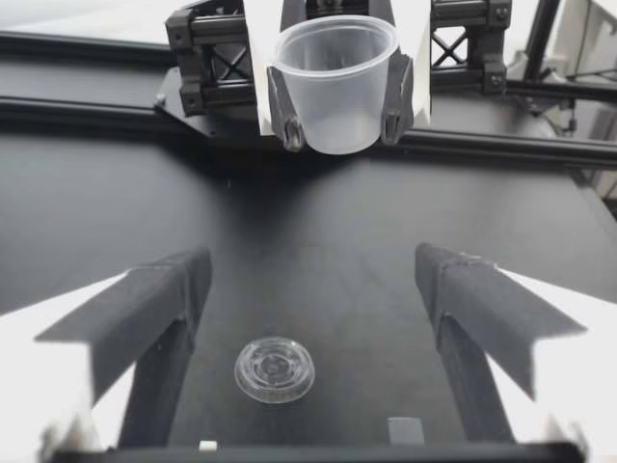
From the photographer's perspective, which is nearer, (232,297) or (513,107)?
(232,297)

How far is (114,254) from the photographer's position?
432 mm

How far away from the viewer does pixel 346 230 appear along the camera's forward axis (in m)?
0.48

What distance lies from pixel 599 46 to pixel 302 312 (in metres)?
1.07

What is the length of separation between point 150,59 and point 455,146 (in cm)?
36.2

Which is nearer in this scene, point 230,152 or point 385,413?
point 385,413

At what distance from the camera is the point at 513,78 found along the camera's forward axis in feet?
2.45

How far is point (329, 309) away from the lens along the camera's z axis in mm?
406

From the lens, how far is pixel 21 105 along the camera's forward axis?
56.6 centimetres

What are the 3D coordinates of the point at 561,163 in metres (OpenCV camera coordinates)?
(0.227, -0.063, 0.597)

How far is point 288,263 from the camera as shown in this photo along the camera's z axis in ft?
1.44

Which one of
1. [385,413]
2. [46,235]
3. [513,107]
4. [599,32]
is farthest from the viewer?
[599,32]

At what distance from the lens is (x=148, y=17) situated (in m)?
0.84

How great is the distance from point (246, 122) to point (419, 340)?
27.1 cm

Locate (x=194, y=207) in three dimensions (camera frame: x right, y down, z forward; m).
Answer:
(-0.105, -0.016, 0.485)

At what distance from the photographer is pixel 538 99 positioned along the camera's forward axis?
0.75 meters

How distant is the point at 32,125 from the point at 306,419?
0.40 meters

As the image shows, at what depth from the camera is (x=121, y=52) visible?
70.0 centimetres

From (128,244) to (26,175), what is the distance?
13.1cm

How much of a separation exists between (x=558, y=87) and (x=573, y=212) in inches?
10.94

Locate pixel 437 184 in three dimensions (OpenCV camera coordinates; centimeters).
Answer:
(9.7, -3.9, 54.5)

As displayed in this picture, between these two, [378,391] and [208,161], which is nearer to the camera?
[378,391]

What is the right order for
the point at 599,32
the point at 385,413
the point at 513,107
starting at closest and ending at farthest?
the point at 385,413, the point at 513,107, the point at 599,32
